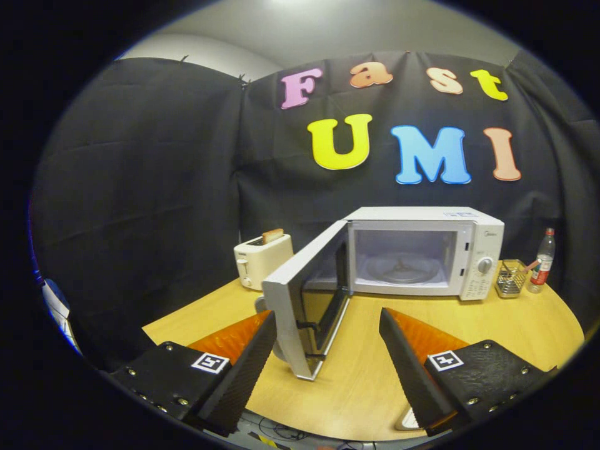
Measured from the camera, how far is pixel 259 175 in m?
1.062

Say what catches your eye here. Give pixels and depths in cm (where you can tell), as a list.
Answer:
- small wire basket (510, 279)
- cream toaster (261, 257): 60.9 cm
- clear bottle (541, 260)
- glass turntable (401, 272)
- wooden table (486, 325): 24.0 cm
- white microwave (482, 250): 30.8 cm

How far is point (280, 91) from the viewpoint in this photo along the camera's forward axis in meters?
0.978

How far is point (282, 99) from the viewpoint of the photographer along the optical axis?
981 mm

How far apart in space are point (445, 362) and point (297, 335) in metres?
0.170

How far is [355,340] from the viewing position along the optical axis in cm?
33.7

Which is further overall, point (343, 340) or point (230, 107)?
point (230, 107)

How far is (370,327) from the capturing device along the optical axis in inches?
14.49

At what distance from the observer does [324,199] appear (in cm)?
95.4

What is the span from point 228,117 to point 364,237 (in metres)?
1.073

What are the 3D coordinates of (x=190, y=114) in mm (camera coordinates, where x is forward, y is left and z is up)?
(781, 586, 644)

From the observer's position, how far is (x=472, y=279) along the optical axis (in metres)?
0.331

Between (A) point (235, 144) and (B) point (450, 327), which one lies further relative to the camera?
(A) point (235, 144)

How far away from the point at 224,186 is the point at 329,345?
37.93 inches

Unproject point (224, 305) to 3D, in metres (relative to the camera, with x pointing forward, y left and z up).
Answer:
(0.547, 0.237, -0.274)

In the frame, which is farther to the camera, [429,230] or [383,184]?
[383,184]

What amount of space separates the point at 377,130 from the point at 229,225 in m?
0.910

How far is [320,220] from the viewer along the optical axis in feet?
3.199
